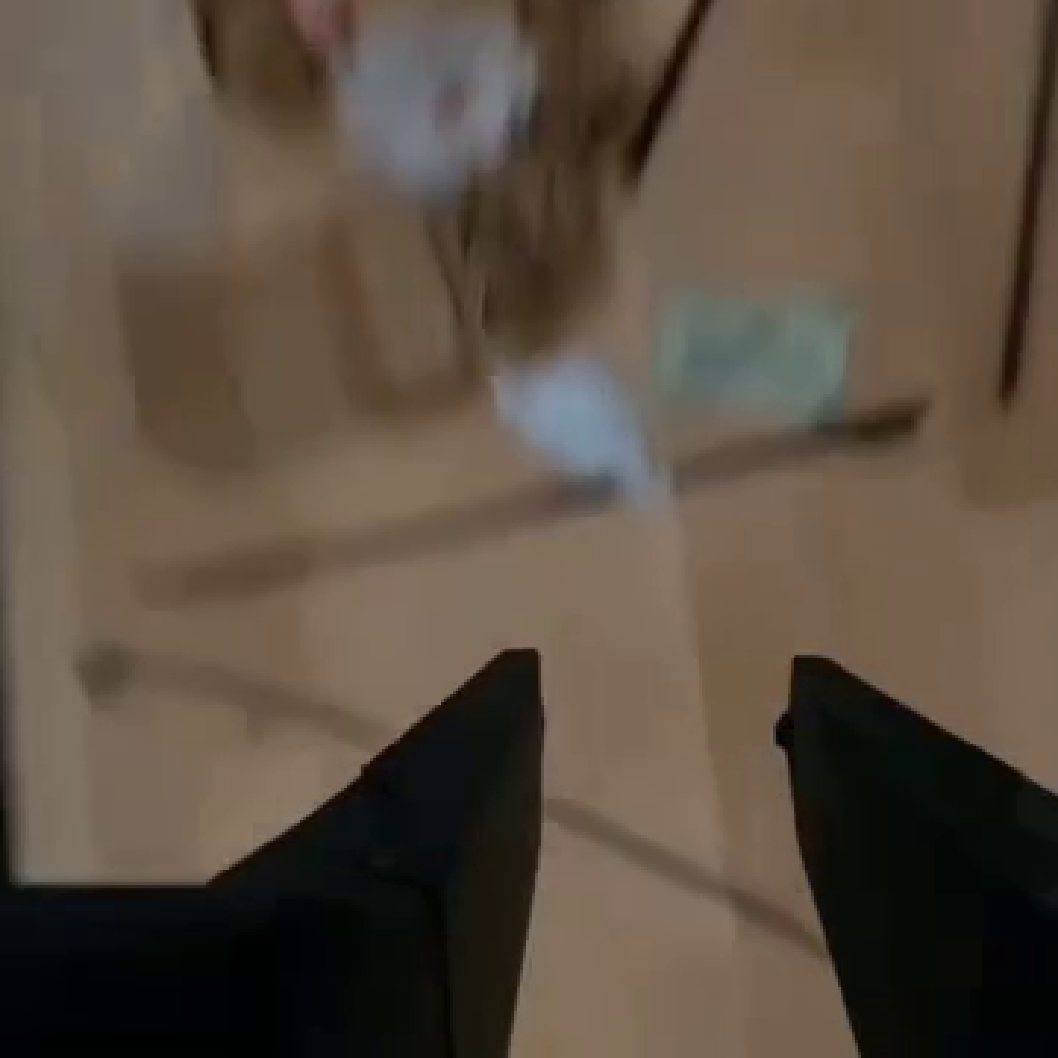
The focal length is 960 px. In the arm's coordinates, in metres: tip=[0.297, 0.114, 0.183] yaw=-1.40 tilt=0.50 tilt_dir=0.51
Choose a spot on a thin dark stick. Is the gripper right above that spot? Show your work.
Thin dark stick: pixel (1018, 312)
Going straight down, the gripper lands at: (713, 661)
Error right in the image ≈ 0.093 m
Error up in the image ≈ 0.103 m
Image right, in the arm's axes = (cos(yaw), sin(yaw)) = (cos(-1.40), sin(-1.40)) = (0.170, -0.985)
Image up, in the arm's axes = (-sin(yaw), cos(yaw)) = (0.985, 0.170)
Move = error right * image right + error up * image up = 0.093 * (0.170, -0.985) + 0.103 * (0.985, 0.170) = (0.117, -0.074) m
Goal = tip + move = (0.297, 0.114) + (0.117, -0.074) = (0.414, 0.040) m
Distance to move = sqrt(0.117^2 + (-0.074)^2) = 0.138 m
Lined up (within 0.02 m)? 0.138 >= 0.02, so no
